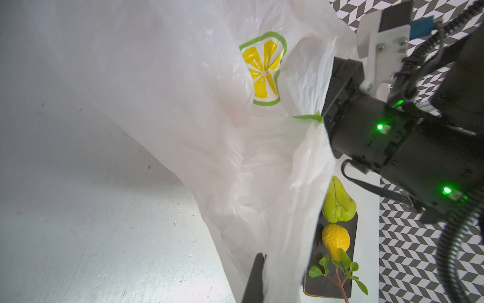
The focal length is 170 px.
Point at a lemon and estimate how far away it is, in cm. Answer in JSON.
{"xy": [335, 236], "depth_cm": 34.3}
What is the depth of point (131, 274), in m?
0.170
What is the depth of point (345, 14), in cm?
45.3
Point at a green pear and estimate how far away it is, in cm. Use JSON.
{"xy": [340, 205], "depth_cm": 34.8}
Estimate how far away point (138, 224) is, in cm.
17.7
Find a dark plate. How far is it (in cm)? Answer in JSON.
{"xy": [318, 286], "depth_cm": 34.2}
